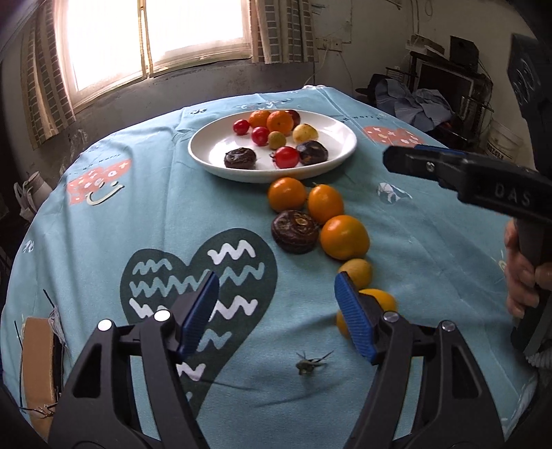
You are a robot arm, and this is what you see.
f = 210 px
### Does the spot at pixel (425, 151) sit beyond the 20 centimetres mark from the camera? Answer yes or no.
No

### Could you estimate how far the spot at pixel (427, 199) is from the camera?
0.218 metres

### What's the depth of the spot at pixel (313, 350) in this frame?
0.121 metres

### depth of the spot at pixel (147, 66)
0.677 metres

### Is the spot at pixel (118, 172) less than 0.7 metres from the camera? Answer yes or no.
Yes

